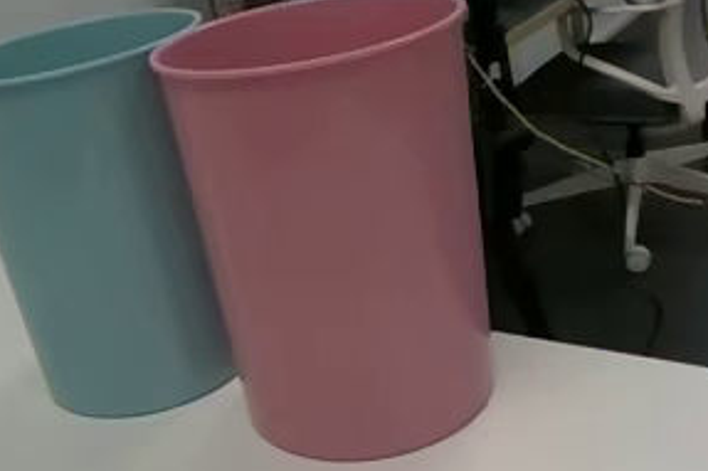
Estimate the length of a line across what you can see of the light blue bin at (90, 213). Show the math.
Real size ≈ 26.4 cm
Edge pixels: (65, 25), (114, 417)
Size in pixels = √((114 − 65)² + (417 − 25)²) = 395 px
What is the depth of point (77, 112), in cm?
52.3
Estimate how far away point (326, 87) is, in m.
0.434
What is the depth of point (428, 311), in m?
0.496
